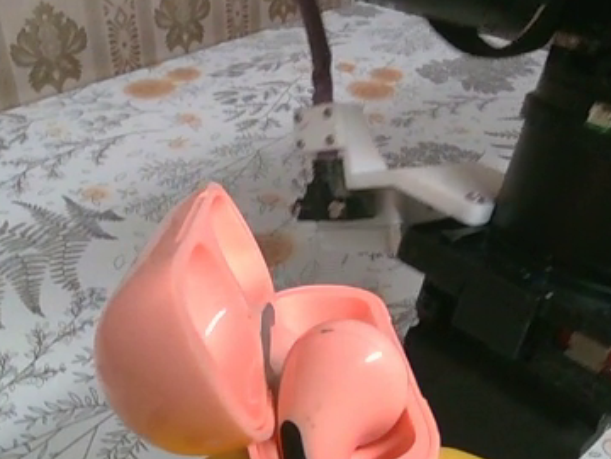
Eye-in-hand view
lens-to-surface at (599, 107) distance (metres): 0.160
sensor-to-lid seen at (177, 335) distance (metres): 0.060
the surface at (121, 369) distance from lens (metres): 0.063
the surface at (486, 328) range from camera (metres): 0.162
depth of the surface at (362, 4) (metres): 0.778
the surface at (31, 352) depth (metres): 0.296
